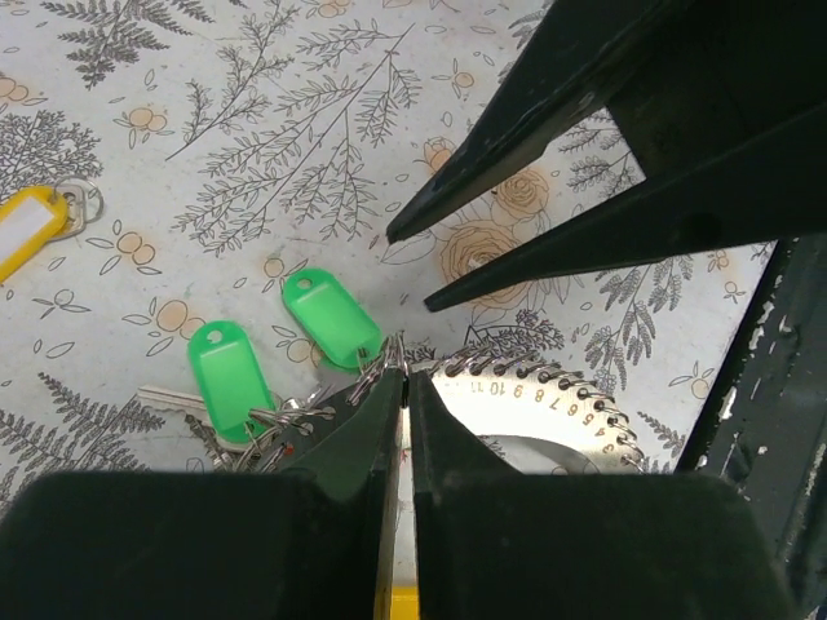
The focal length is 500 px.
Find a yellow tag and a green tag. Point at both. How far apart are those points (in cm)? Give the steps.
Yellow tag: pixel (32, 216), depth ≈ 19.3 cm
Green tag: pixel (331, 317), depth ≈ 19.4 cm
Offset in the image plane ≈ 12.3 cm
Depth offset = 19.4 − 19.3 = 0.1 cm
Total distance = √(offset in the image plane² + depth offset²) = √(12.3² + 0.1²) = 12.3 cm
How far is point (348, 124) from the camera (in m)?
0.23
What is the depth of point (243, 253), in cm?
20.4
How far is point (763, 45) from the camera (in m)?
0.09
